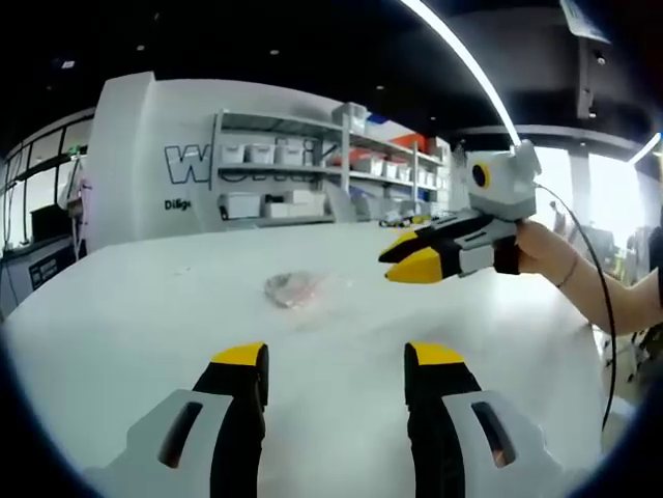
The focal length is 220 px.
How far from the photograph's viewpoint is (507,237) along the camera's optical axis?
5.86 inches

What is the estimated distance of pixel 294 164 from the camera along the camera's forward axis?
2.426 meters

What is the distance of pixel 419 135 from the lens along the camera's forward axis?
4185mm

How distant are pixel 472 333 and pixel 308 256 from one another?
0.422 meters

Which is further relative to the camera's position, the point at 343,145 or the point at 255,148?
the point at 343,145

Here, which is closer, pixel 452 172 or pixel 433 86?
pixel 433 86

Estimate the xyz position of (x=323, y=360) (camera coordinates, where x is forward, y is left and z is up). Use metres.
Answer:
(0.179, 0.011, -0.098)

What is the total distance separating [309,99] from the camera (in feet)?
9.257

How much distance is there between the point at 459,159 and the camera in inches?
164.89

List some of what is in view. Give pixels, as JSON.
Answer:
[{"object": "white table", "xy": [113, 333]}, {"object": "small clear resealable bag", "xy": [293, 288]}, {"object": "black cable", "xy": [612, 330]}]

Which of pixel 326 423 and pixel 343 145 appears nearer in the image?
pixel 326 423

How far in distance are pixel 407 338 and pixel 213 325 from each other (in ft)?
0.711

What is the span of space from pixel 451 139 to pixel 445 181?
105.9 cm

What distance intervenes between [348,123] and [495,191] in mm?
2872

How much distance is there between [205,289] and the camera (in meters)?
0.311

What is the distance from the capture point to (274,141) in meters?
2.661

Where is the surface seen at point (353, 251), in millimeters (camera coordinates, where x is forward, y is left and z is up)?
(616, -50, -3)

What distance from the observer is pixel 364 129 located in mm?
2711
